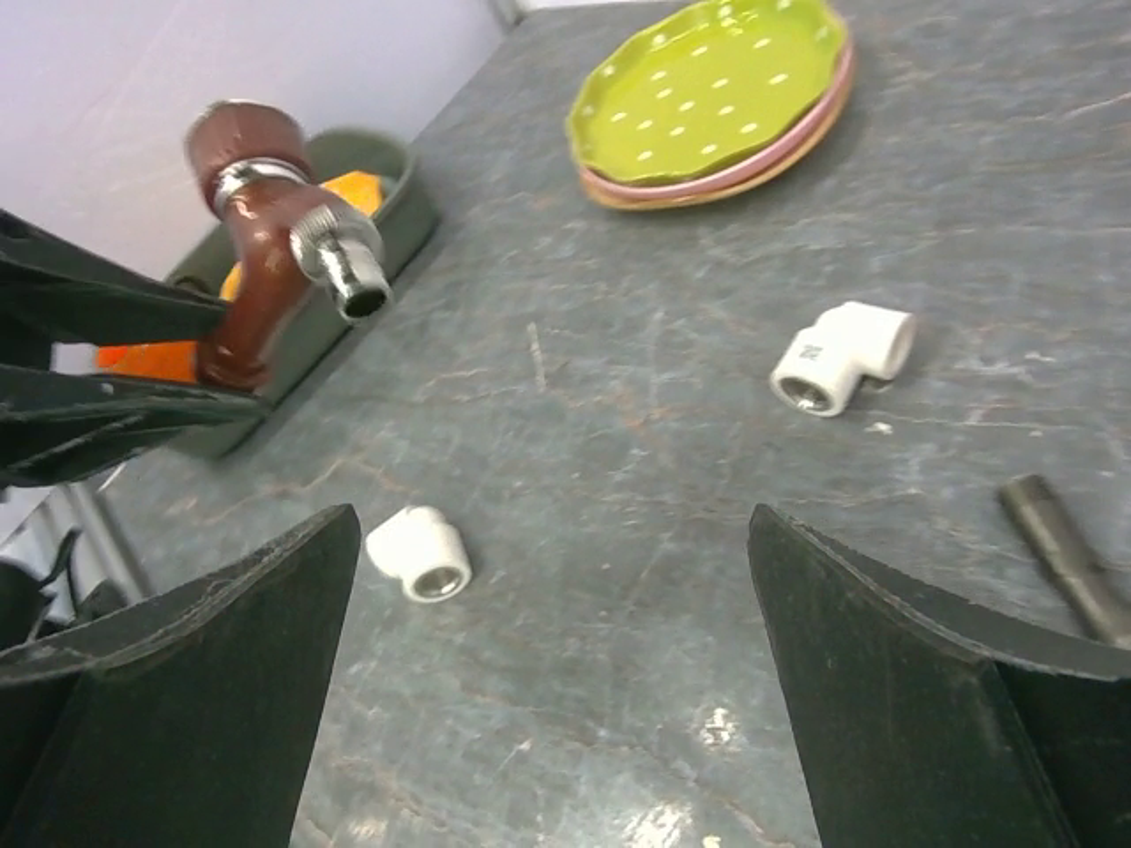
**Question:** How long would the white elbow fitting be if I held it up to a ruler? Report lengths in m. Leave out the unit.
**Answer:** 0.072

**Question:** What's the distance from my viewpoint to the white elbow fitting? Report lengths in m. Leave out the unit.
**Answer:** 0.331

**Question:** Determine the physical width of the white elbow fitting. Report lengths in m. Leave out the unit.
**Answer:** 0.038

